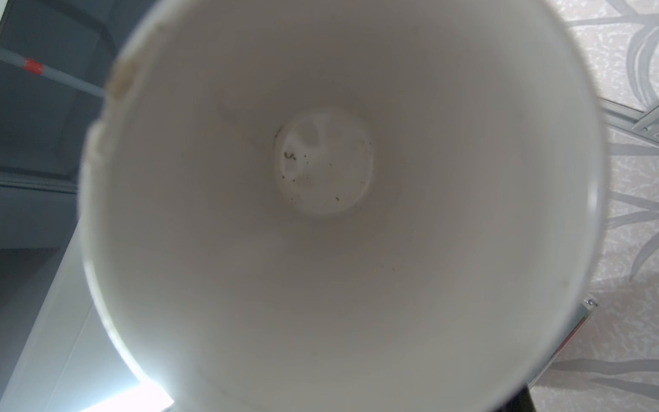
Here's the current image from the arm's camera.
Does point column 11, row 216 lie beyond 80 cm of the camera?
yes
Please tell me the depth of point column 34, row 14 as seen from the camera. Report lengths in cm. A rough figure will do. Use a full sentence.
The range from the camera to point column 34, row 14 is 151 cm.
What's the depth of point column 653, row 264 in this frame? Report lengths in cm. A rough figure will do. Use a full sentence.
From the look of it, point column 653, row 264 is 52 cm from the camera.
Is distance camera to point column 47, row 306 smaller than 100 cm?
no
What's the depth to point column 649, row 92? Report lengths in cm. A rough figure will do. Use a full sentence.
The camera sees point column 649, row 92 at a depth of 47 cm.
